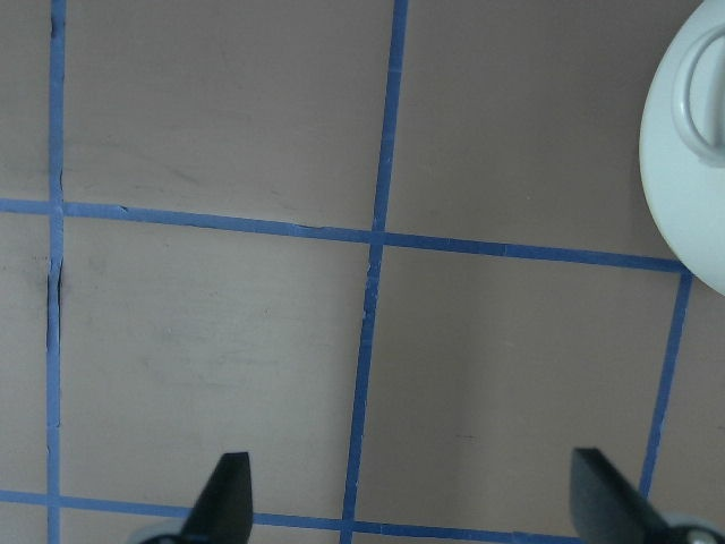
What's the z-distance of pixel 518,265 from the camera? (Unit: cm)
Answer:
40.0 cm
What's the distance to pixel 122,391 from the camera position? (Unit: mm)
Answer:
412 mm
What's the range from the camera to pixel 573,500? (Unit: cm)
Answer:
14.3 cm
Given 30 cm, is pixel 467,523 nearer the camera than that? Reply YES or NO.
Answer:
NO
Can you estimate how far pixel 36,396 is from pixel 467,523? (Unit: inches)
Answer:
14.2 in
